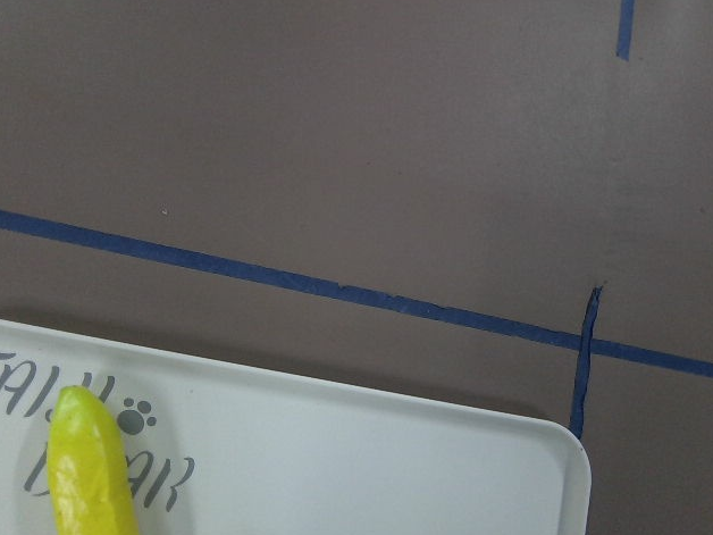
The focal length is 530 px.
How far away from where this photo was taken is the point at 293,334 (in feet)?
1.010

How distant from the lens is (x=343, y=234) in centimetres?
32.0

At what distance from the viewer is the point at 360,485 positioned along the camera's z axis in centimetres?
30.4

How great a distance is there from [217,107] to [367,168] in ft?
0.317

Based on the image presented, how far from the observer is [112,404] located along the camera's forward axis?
0.933 feet

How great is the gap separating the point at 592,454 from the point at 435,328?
13.0 cm

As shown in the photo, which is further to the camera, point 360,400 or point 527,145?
point 527,145

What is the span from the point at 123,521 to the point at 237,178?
0.621 feet

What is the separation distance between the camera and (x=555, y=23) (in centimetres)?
36.7

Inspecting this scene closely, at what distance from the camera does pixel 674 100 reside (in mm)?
378

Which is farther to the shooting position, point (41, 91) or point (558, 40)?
point (558, 40)

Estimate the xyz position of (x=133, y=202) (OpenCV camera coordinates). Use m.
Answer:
(-0.126, -0.037, 0.300)

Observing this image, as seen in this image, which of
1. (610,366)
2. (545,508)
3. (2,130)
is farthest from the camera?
(610,366)

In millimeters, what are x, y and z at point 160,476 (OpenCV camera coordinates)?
(-106, 113, 285)

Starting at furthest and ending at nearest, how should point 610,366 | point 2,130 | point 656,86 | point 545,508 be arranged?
point 656,86
point 610,366
point 545,508
point 2,130

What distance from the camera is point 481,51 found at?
1.158 ft

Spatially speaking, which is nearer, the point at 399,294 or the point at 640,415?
the point at 399,294

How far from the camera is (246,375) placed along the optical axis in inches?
11.60

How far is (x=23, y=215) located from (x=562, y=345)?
32.8cm

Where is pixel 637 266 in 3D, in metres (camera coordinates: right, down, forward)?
(0.190, -0.001, 0.356)

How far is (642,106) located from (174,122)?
1.036 feet

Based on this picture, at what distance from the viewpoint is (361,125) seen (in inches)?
13.02

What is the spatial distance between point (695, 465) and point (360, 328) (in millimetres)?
244
